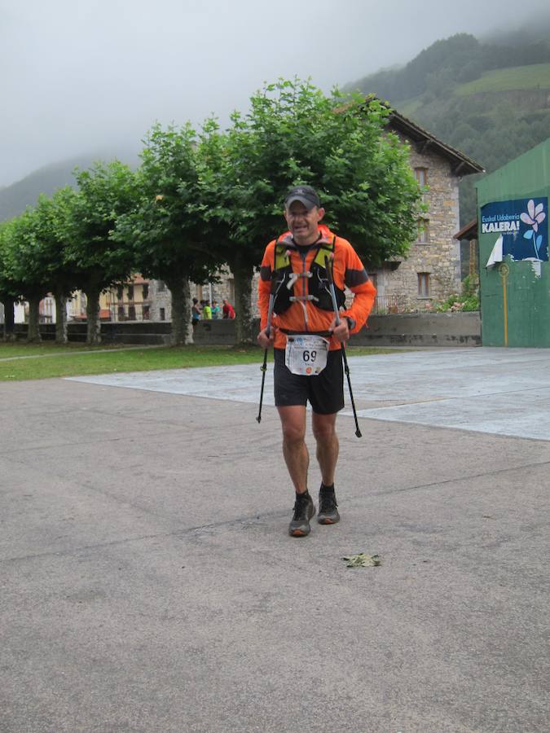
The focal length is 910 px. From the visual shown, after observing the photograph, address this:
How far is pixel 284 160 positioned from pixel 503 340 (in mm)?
7475

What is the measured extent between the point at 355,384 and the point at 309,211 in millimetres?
9409

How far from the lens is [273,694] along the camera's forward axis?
3066mm

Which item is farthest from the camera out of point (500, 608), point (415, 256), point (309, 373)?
point (415, 256)

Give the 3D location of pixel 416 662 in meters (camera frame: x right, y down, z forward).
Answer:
(0.51, 1.07, 3.29)

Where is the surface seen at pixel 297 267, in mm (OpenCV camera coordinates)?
(132, -571, 5250)

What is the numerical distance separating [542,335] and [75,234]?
57.3 feet

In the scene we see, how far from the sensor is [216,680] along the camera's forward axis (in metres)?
3.20

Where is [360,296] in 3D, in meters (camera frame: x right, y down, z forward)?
(0.51, -0.42, 5.43)

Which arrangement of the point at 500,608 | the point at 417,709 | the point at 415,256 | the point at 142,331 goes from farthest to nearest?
the point at 415,256
the point at 142,331
the point at 500,608
the point at 417,709

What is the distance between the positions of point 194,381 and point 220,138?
40.6ft

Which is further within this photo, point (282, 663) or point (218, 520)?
point (218, 520)

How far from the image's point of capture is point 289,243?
5.24 m

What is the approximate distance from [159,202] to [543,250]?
1085 cm

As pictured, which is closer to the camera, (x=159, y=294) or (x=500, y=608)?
(x=500, y=608)

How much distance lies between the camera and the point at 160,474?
7199mm

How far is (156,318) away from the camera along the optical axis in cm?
6644

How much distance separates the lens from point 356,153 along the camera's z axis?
956 inches

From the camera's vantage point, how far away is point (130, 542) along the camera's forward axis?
514 cm

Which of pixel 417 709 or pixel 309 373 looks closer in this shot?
pixel 417 709

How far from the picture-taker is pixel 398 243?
86.9ft

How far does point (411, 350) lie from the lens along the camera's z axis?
25.2m

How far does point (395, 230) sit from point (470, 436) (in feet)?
59.3
